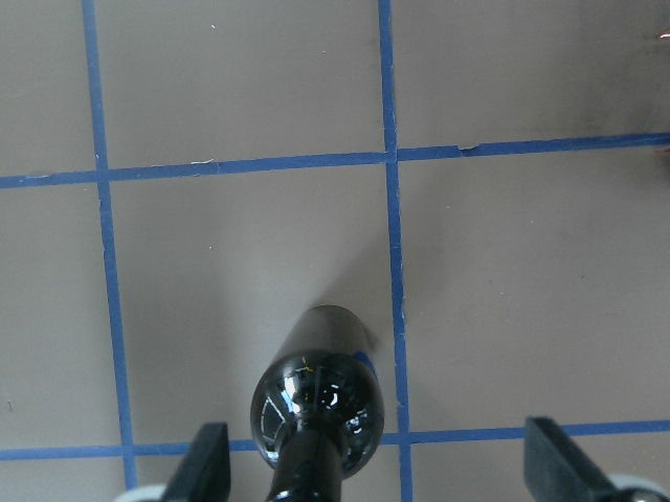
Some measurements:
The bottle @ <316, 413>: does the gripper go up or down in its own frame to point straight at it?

down

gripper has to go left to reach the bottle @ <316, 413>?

yes

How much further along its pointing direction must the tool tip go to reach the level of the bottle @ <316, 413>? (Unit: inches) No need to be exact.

~3 inches

